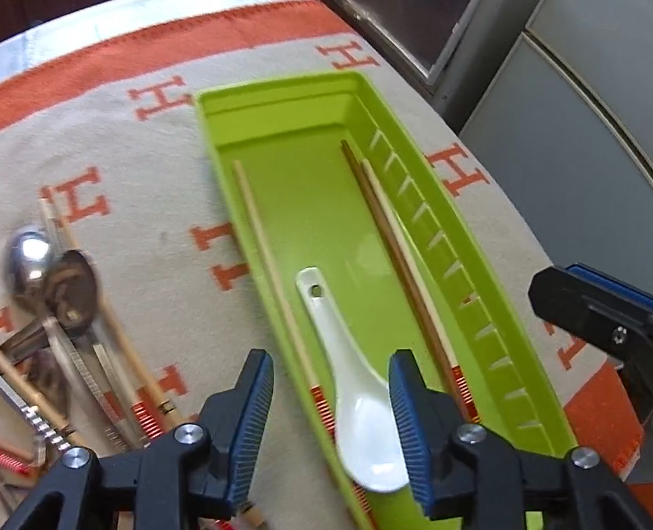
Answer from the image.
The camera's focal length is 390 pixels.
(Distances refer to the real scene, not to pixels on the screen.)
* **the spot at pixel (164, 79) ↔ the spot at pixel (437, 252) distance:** 252 mm
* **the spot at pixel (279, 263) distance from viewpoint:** 224 mm
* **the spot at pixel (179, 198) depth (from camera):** 232 mm
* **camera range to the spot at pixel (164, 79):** 276 mm
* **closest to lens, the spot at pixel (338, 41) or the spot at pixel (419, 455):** The spot at pixel (419, 455)
